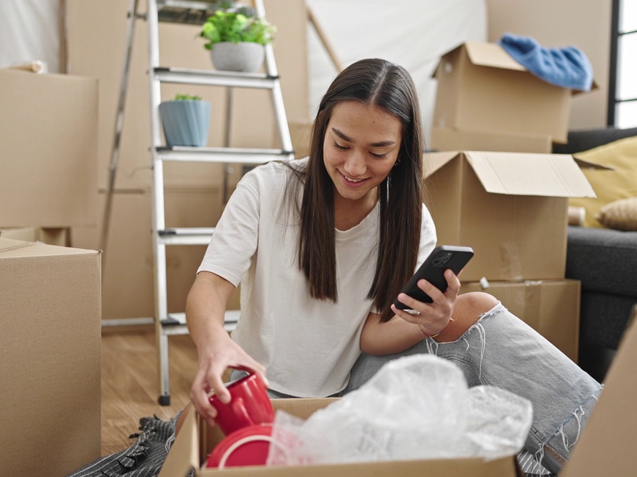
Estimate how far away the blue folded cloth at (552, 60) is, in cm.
240.8
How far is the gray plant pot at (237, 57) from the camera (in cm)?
207.4
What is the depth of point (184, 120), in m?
2.00
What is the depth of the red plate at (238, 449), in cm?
72.9
